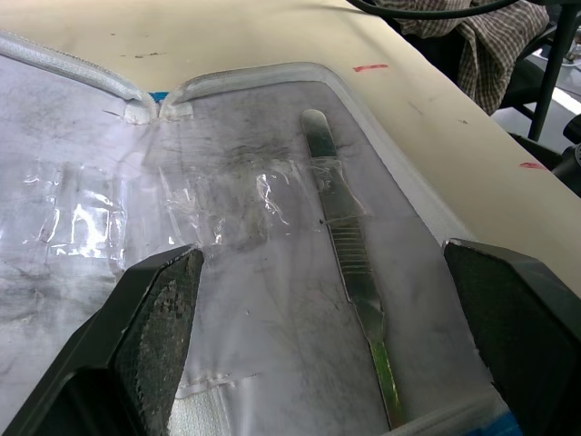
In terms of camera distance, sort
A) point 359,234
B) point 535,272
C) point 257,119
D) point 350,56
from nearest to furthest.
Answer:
1. point 535,272
2. point 359,234
3. point 257,119
4. point 350,56

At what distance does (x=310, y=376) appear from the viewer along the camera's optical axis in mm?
82

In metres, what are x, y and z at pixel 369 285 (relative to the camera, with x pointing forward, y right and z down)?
(0.099, 0.022, 0.019)

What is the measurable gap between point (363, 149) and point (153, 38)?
164mm

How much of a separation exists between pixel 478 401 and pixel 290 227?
0.214 ft

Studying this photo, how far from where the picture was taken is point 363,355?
0.09 meters

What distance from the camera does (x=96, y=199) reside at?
104mm

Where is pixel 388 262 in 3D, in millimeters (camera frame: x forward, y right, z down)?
(104, 28, 13)

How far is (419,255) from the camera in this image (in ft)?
0.34

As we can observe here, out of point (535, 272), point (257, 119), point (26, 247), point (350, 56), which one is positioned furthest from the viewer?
point (350, 56)

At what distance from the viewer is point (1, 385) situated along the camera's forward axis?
0.07 m

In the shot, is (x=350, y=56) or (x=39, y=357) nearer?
(x=39, y=357)

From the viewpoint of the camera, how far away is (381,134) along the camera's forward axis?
0.14 m

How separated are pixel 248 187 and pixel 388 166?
0.05 metres

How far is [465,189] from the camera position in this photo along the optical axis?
0.13 metres

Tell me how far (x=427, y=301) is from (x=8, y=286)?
0.338 feet

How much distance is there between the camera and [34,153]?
0.359ft

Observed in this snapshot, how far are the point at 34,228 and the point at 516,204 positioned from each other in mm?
153

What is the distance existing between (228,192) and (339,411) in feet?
0.24

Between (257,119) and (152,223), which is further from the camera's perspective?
(257,119)

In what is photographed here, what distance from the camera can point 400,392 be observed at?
0.08 metres

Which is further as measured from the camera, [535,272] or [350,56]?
[350,56]

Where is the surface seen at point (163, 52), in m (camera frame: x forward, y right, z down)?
(0.206, -0.074, -0.096)
